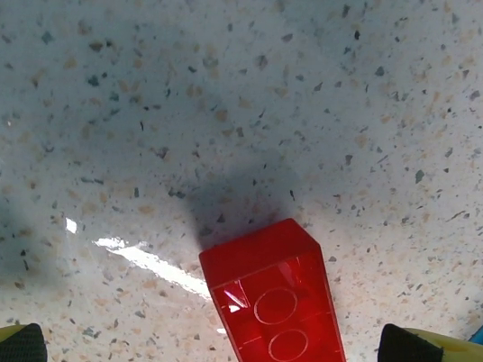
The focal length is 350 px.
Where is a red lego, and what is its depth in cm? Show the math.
Pixel: (279, 324)
Edges: (230, 343), (332, 305)
Size in the image = √((332 - 230)² + (343 - 305)²) = 109 px
Physical size ≈ 3.2 cm
Distance from the camera = focal length · physical size / size in the image = 350 · 3.2 / 109 = 10.3 cm
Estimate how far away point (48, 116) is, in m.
0.091
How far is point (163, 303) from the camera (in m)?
0.118
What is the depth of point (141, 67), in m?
0.090
